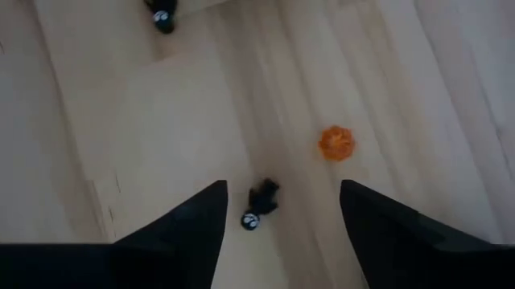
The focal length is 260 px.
<question>Teleop here, how wide is the orange trinket seen at (336, 144) so I can set the jaws? Measure in centimeters. Number only.</question>
<answer>2.3</answer>
<question>Measure the orange trinket seen at (336, 144) to the black trinket seen at (259, 206), straight line. Measure in centimeters. Number only.</question>
<answer>6.5</answer>
<question>Depth of the black trinket seen at (259, 206) from the viewer? Measure in centimeters. Number only.</question>
<answer>16.7</answer>
<question>What is the distance between the camera and the orange trinket seen at (336, 144)? Measure in centimeters. Number only.</question>
<answer>17.2</answer>
